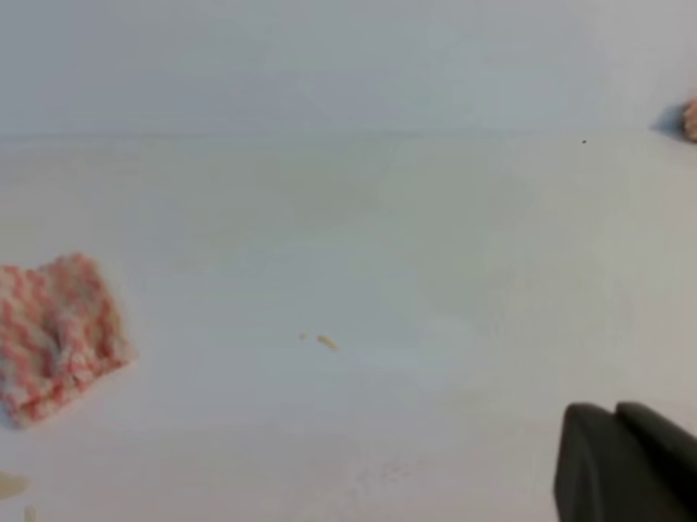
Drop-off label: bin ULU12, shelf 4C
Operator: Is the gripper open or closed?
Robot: The gripper looks closed.
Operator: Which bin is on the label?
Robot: The bin is ULU12.
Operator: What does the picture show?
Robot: It shows a pale, nearly empty surface with a crumpled red and white cloth on the left and dark gripper fingers at the bottom right.
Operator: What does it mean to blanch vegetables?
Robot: Boil briefly, then chill in ice water.
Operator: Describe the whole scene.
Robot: A mostly bare, pale surface has a crumpled red and white patterned cloth on its left side. A few tan marks and flecks are scattered on it, and part of a reddish-brown object shows at the top right edge. Dark gripper fingers reach in from the bottom right corner.
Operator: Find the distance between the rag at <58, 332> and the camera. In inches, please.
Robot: 14.6
